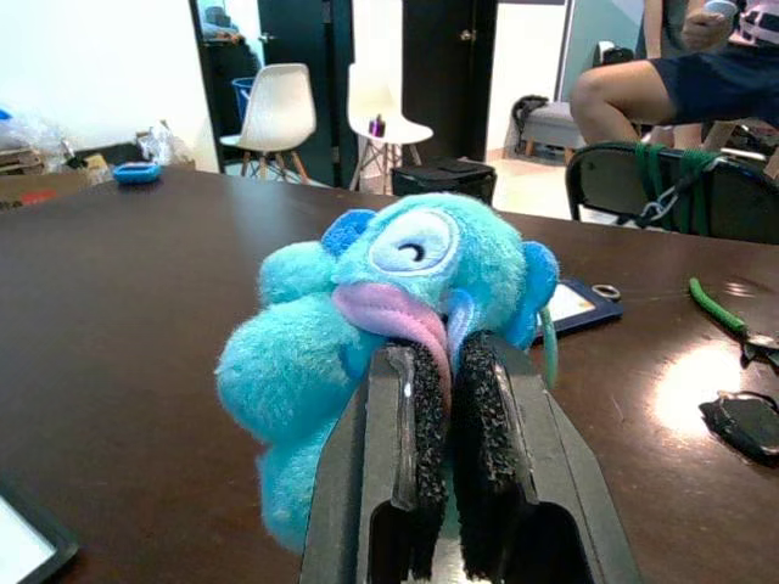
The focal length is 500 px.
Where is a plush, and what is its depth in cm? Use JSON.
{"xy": [431, 270], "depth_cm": 10.5}
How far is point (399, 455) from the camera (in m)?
0.070
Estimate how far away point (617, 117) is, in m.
1.104
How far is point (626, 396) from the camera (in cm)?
32.8
